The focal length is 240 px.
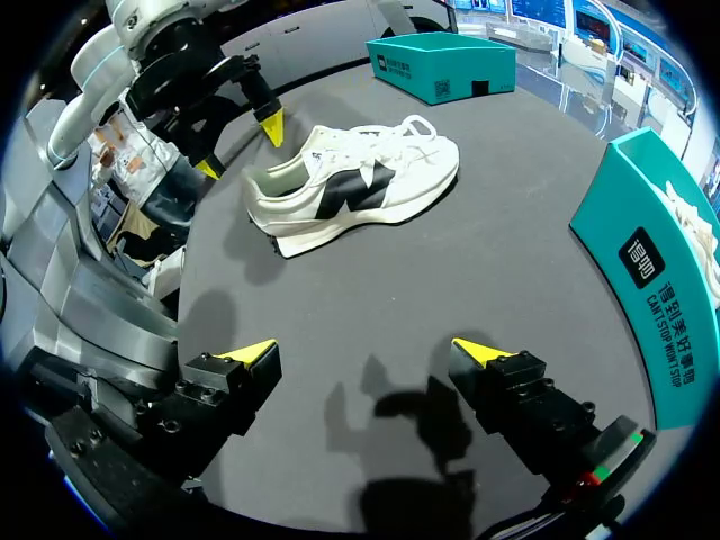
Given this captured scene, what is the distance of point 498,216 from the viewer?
0.882 ft

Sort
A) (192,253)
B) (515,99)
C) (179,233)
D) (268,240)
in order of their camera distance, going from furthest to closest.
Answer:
(179,233), (515,99), (192,253), (268,240)

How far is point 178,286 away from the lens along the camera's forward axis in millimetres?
685

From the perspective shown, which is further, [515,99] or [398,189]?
[515,99]

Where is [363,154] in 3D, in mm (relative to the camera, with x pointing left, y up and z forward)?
(-1, 112, 237)

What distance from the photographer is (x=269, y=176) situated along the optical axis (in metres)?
0.271

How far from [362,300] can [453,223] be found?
14.7 centimetres

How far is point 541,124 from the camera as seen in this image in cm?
35.2

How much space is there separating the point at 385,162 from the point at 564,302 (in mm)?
263

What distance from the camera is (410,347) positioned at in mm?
221

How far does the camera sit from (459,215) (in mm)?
285

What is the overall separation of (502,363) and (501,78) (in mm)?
684

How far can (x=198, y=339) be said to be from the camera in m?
0.285

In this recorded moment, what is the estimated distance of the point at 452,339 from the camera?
0.214 metres

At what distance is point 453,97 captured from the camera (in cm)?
43.9

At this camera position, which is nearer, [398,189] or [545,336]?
[545,336]

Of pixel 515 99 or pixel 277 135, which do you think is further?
pixel 515 99

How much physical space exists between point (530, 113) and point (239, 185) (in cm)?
70.5

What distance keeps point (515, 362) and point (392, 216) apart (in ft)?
0.781

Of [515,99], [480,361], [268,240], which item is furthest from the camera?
[515,99]

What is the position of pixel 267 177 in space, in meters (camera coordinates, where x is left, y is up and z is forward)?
(0.119, 0.103, 0.268)

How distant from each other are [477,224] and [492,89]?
0.470m

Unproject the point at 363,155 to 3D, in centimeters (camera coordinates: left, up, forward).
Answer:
(-0.1, 11.1, 23.8)
